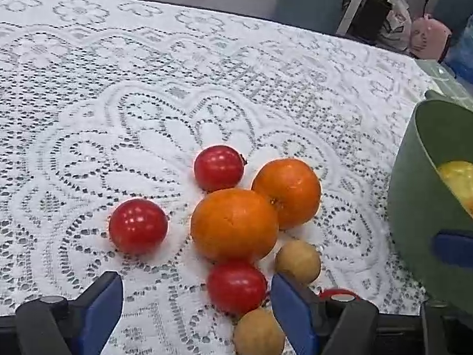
From where the picture was taken, the green bowl at (444, 131) is about 324 mm away.
The true width of the orange at (234, 223) is 46 mm.
Seen from the camera, the orange at (234, 223) lies at a depth of 217 mm.
The straight-line distance between the orange at (234, 223) and the yellow fruit at (463, 178) is 196 mm.
